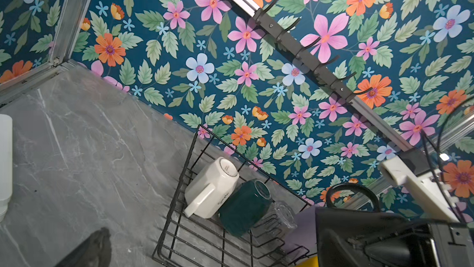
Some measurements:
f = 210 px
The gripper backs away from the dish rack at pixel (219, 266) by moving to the left.
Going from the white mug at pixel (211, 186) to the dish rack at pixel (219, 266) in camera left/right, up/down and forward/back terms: 1.7 cm to the right, 15.6 cm down and 1.3 cm forward.
